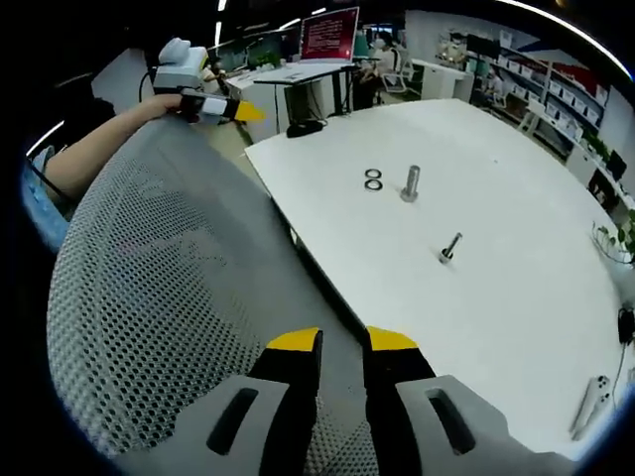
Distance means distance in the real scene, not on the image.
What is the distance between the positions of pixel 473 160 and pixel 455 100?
31.02 inches

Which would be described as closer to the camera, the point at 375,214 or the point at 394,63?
the point at 375,214

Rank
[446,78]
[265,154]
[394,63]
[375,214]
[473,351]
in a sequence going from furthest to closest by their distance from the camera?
1. [446,78]
2. [394,63]
3. [265,154]
4. [375,214]
5. [473,351]

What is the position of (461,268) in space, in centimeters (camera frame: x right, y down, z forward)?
(19.8, 4.9, 27.5)

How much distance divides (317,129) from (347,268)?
18.39 inches

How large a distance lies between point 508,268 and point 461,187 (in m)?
0.20

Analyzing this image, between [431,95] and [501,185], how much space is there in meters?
3.45

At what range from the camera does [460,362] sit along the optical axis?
7.56 inches

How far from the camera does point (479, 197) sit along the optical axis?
0.37 metres

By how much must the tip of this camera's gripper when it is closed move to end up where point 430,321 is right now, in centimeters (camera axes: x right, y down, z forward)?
(11.5, 5.5, 10.6)

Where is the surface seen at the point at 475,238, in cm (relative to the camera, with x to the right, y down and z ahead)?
(25.1, 0.3, 30.6)

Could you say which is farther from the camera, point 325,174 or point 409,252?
point 325,174

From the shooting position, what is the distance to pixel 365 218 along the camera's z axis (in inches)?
13.76

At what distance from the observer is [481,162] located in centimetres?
45.3

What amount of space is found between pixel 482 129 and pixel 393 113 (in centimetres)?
39.4

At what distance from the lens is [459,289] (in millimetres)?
256

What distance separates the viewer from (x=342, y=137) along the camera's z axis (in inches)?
21.33

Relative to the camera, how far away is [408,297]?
0.26 m

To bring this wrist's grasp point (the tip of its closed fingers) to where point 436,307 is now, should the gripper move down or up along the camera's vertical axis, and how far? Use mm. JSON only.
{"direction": "down", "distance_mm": 40}

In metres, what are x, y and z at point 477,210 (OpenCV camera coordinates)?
(0.291, -0.052, 0.345)

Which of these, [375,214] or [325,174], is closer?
[375,214]

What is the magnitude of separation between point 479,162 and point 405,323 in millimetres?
498

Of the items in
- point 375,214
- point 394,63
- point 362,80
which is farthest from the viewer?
point 362,80

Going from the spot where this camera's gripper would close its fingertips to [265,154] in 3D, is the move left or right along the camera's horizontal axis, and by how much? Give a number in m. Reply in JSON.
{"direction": "left", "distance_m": 0.194}

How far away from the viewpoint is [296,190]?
40.8 centimetres

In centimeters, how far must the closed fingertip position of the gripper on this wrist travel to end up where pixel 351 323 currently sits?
15.2

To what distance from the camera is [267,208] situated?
37.6 cm
